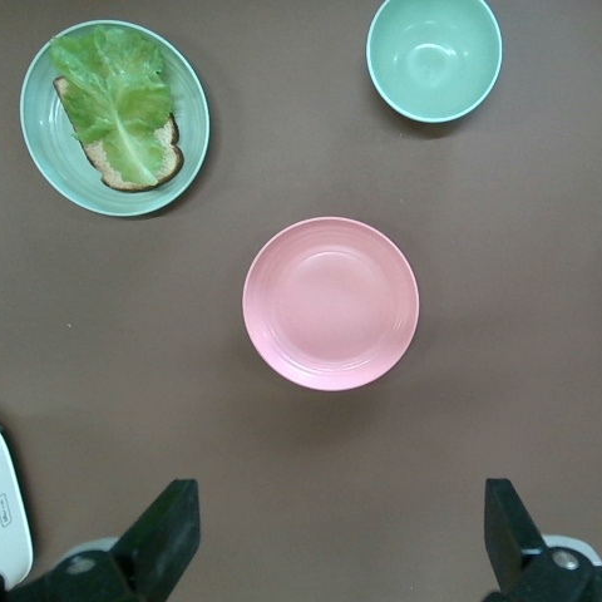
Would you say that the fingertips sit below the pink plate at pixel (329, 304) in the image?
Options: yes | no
yes
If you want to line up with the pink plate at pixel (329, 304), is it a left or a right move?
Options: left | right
left
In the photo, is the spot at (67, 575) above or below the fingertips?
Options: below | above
below
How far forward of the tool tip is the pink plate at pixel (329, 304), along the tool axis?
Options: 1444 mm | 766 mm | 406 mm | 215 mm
406 mm
